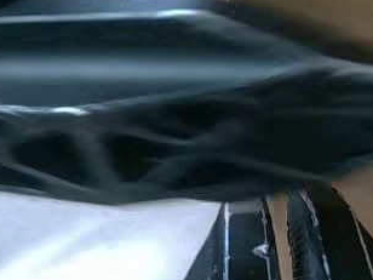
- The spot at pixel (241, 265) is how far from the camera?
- about 0.065 m
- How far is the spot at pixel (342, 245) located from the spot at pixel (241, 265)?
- about 0.015 m
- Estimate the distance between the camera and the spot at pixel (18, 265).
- about 0.176 m
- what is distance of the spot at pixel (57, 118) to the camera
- about 0.064 m
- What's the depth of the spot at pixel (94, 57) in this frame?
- about 0.066 m
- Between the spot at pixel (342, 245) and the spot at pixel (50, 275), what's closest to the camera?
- the spot at pixel (342, 245)
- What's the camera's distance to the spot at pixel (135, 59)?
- about 0.065 m
